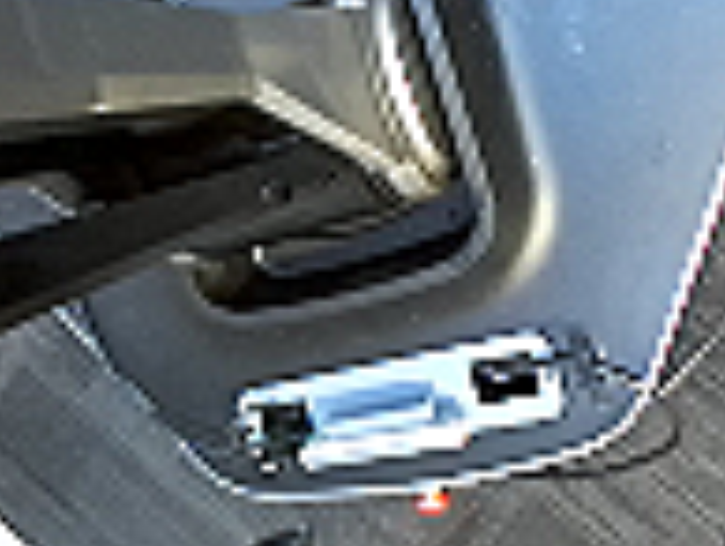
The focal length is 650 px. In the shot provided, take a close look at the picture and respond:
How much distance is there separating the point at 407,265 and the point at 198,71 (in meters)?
0.21

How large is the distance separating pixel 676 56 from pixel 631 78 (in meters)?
0.02

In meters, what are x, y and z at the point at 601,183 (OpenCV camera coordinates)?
(0.129, -0.048, 0.340)

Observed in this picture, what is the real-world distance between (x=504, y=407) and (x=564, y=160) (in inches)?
5.67

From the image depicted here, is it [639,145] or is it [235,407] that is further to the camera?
[235,407]

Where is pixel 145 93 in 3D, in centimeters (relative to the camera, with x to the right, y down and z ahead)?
(-6.0, -5.0, 18.5)

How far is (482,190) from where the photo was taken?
0.35m

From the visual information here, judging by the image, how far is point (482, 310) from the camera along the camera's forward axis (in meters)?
0.38

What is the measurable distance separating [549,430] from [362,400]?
0.374 ft

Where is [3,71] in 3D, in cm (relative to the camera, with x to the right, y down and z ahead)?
(-7.7, -4.4, 14.6)

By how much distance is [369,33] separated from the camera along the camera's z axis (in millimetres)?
306

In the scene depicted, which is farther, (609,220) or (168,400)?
(168,400)

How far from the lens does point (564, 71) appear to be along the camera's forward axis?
33.8 cm

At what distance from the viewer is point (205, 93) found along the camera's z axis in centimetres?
21.0

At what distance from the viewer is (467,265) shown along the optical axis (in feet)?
1.19

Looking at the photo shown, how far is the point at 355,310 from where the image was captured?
1.325 feet

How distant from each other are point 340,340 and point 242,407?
9.3cm

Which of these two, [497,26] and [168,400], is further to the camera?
[168,400]

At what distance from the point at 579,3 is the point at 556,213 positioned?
0.11 metres

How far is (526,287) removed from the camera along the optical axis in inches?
14.39

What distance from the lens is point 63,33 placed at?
163 mm
